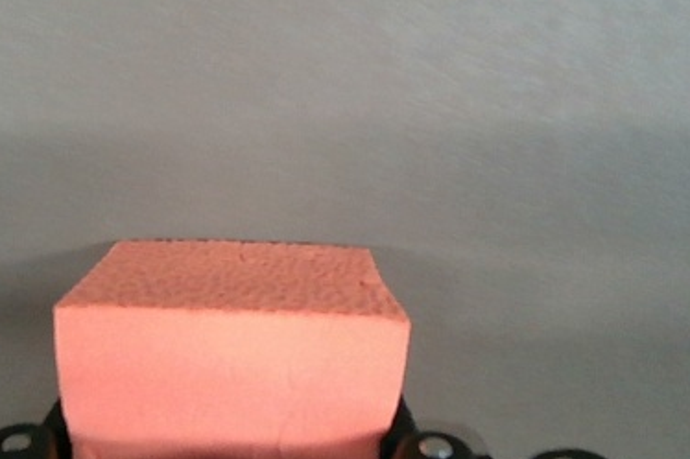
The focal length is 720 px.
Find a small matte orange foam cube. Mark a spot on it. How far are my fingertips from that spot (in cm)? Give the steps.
Where the fingertips would meet: at (239, 409), depth ~ 16.4 cm
Small matte orange foam cube: at (231, 371), depth ~ 12.2 cm
Ahead = object depth - fingertip depth = 12.2 - 16.4 = -4.2 cm
Right of the fingertips ~ 0.1 cm
Down from the fingertips ~ -2.2 cm
Distance = sqrt(ahead**2 + right**2 + down**2) = sqrt((-4.2)**2 + 0.1**2 + (-2.2)**2) = 4.7 cm
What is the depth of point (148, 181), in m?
0.171
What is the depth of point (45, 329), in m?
0.170
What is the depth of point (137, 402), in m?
0.122
